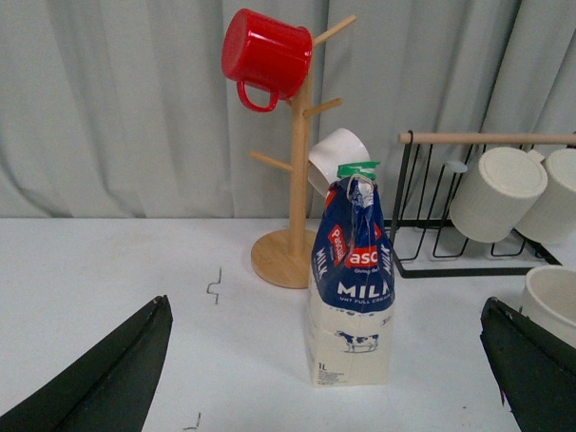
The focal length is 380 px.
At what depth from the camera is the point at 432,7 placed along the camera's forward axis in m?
0.46

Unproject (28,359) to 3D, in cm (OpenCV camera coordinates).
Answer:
(-27.2, 14.9, 38.9)

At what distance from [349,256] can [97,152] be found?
1.408ft

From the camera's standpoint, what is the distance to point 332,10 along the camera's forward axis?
0.45 metres

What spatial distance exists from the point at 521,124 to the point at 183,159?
48.4 cm

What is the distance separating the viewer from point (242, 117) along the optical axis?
0.51 metres

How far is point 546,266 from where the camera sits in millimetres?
394

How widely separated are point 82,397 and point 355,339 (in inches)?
11.28

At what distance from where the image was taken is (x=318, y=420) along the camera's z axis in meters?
0.34

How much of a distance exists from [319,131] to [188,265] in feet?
0.86

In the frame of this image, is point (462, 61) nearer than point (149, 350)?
No

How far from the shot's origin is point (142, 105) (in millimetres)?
498

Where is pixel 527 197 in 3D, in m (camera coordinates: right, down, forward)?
(0.260, -0.020, 0.411)

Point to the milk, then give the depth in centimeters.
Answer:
(354, 282), 29.5 centimeters

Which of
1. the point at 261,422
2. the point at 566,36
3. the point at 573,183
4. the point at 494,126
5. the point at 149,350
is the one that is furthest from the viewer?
the point at 494,126

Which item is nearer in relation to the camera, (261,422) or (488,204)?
(261,422)

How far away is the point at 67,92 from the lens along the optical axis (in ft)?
1.59

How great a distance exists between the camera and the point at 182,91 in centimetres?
49.7
